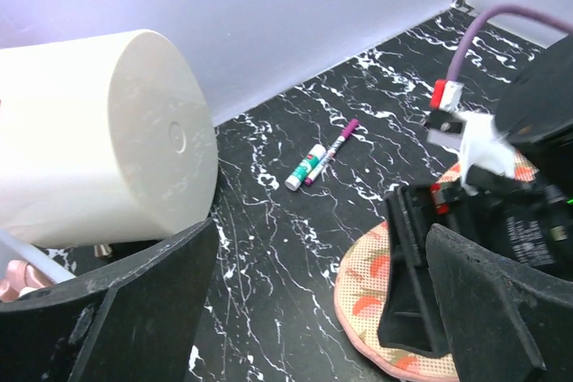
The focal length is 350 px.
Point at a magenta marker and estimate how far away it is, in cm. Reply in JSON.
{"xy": [353, 124], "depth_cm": 56.3}
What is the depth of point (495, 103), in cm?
55.2
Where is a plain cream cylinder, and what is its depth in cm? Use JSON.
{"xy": [101, 147], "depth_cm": 30.6}
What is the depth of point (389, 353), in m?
0.320
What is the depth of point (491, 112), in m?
0.542
